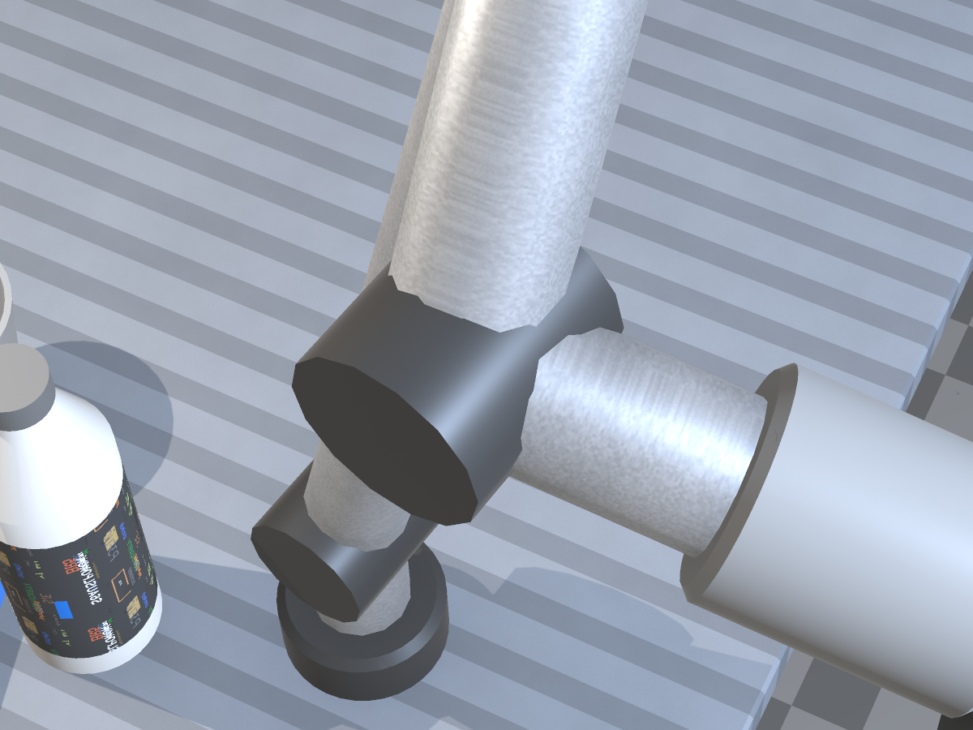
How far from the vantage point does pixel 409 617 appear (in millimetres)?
926

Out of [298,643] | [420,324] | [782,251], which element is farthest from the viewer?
[782,251]

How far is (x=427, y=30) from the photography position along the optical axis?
1.149m

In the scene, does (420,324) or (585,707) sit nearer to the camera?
(420,324)

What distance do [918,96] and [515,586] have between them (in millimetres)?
338

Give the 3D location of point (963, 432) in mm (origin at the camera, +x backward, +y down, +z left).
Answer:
(-1803, 54, -382)

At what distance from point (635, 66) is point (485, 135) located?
65.6 centimetres

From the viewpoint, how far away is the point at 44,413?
82.2 centimetres

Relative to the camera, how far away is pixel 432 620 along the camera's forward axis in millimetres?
926

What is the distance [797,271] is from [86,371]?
0.335 m

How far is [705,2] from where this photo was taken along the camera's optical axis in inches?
45.52

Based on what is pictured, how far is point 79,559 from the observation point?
0.876 meters

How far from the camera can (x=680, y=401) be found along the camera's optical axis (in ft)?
1.691

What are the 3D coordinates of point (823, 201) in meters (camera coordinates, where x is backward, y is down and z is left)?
(-1.084, -0.079, -0.162)

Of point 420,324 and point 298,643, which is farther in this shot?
point 298,643

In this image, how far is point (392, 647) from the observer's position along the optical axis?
91.8 centimetres

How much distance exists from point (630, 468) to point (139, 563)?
1.461 feet

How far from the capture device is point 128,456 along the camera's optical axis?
1.013 metres

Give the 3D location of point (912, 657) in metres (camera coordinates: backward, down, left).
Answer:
(-0.511, 0.066, -0.097)

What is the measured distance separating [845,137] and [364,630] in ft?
1.201

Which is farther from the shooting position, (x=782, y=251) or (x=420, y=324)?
(x=782, y=251)

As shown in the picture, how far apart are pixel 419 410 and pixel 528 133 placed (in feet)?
0.213

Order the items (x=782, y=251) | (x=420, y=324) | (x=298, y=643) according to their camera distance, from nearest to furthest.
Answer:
(x=420, y=324)
(x=298, y=643)
(x=782, y=251)
